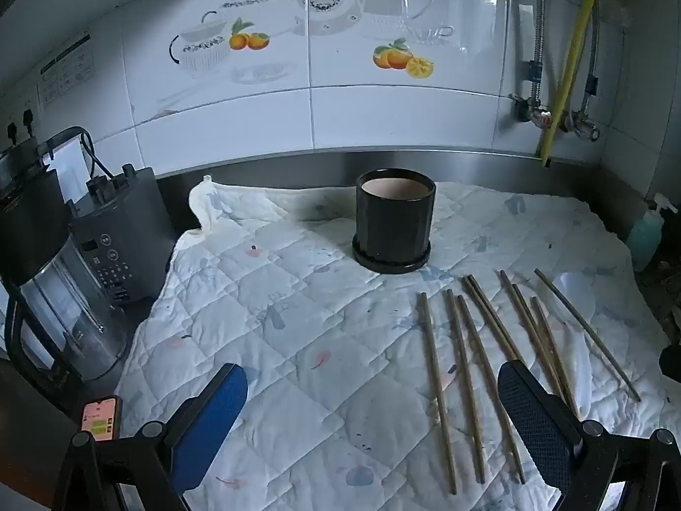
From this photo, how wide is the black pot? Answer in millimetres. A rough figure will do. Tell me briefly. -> It's about 96 mm across.
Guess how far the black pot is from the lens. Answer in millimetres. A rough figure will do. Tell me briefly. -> The depth is 361 mm.
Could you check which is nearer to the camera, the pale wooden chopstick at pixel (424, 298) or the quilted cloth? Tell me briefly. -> The quilted cloth is nearer the lens.
